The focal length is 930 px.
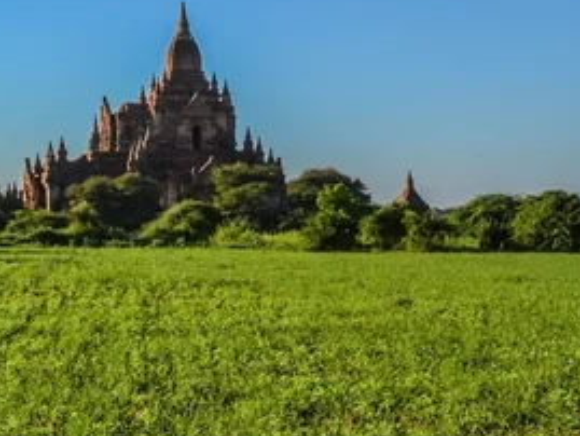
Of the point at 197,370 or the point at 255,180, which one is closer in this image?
the point at 197,370

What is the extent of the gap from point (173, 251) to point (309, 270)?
17.1m

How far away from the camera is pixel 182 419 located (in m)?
5.31

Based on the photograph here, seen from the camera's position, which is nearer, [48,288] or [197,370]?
[197,370]

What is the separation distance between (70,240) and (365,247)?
1583 cm

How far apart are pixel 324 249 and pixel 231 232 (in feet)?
24.3

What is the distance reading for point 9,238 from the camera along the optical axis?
5018 centimetres

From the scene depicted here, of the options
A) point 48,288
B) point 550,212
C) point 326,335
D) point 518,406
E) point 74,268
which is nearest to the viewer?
point 518,406

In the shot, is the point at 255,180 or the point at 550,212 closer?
the point at 550,212

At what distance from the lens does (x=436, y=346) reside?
880cm

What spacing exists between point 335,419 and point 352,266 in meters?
20.9

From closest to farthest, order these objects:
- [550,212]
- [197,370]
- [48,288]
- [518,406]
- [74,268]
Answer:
[518,406] < [197,370] < [48,288] < [74,268] < [550,212]

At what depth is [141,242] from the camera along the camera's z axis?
52.0 metres

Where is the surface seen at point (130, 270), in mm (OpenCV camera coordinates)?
(-3815, 1261, 21871)

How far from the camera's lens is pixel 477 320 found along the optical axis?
11.5 meters

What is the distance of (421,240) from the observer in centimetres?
4666

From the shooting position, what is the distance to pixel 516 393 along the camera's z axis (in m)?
6.42

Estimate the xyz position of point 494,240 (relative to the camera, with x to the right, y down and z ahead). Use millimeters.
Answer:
(11033, 1300, 52089)

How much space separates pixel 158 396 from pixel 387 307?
7345mm

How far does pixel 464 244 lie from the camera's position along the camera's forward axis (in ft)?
171

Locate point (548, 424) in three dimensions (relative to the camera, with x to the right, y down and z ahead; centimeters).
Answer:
(152, 123, 565)

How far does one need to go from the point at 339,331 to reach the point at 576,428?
4.56 metres

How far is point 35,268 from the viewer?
21.4 meters
